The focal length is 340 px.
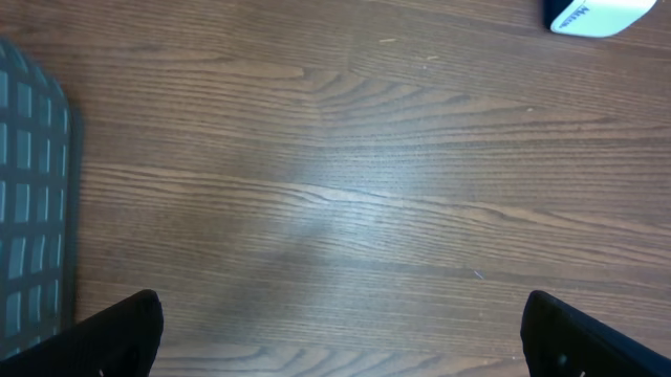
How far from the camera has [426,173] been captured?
36.6 cm

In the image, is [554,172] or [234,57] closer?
[234,57]

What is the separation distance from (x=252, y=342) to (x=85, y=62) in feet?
1.06

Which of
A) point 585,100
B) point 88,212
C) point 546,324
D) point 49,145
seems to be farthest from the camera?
point 585,100

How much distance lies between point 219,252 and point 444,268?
9.09 inches

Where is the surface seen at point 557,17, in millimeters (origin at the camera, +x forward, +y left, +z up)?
(375, -244, 193)

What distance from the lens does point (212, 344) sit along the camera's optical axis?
327 millimetres

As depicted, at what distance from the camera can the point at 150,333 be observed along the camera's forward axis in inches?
3.33

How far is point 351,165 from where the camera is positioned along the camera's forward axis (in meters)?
0.36

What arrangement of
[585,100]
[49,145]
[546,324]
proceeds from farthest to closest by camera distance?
[585,100], [49,145], [546,324]

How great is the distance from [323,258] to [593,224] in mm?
311

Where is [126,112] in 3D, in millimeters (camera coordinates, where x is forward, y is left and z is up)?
(334, 210, 77)

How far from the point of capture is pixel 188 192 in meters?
0.34

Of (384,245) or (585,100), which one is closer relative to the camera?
(384,245)

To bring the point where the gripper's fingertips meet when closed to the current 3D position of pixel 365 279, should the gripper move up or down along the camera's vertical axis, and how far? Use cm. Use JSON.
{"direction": "down", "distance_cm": 5.8}

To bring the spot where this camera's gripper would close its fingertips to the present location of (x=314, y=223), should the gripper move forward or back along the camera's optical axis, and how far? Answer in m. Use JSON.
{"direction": "forward", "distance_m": 0.252}

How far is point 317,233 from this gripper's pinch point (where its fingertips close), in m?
0.25

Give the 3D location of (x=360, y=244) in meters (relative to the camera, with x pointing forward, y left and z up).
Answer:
(0.351, -0.023, -0.056)

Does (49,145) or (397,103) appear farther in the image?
(397,103)

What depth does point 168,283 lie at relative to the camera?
32.6 cm

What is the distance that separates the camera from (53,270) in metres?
0.27

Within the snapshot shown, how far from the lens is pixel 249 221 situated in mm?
340

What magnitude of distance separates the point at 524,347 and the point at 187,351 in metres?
0.33

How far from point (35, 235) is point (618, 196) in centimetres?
56.6

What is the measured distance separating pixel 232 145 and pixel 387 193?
16.7cm

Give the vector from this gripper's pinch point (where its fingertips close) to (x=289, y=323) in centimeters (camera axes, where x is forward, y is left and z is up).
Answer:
(24.2, 4.7, -9.8)

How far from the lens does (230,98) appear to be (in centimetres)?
34.7
